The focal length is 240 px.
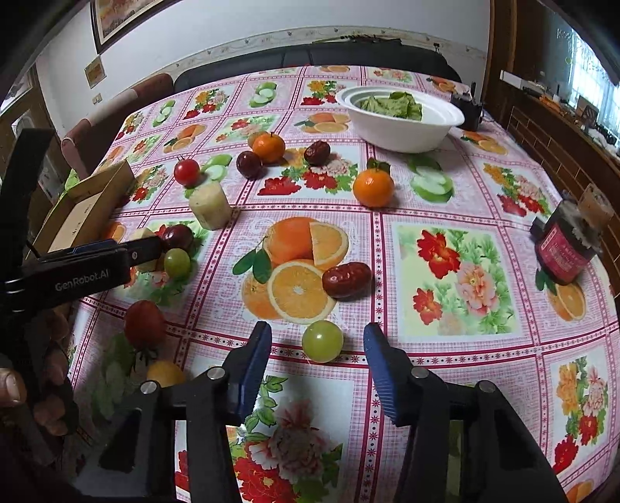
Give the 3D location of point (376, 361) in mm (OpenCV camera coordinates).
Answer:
(25, 40, 93)

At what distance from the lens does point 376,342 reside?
9.9 cm

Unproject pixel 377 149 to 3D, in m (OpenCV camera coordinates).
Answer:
(0.070, -0.134, 0.245)

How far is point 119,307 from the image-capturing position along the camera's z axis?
0.154 metres

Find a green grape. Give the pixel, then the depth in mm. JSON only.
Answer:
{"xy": [322, 341], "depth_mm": 114}

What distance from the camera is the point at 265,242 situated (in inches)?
7.05

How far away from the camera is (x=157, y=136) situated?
34.8 cm

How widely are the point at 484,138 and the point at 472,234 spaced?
0.793ft

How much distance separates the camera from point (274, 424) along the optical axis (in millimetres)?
105

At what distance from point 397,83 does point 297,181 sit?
0.357m

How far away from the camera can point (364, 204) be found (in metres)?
0.189

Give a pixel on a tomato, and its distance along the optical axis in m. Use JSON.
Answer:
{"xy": [144, 323], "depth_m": 0.119}

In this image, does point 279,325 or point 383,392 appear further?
point 279,325

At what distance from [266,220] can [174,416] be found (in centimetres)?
16.1

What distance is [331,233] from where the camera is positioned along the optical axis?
0.591ft

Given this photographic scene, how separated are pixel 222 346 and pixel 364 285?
9.5 centimetres

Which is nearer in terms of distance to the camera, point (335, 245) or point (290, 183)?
point (335, 245)

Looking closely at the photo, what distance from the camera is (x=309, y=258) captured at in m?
0.168

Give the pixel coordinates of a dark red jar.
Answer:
(566, 248)

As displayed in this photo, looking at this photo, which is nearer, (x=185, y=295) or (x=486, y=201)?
(x=185, y=295)

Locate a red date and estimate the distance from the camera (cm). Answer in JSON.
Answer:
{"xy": [347, 279], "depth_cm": 13.8}
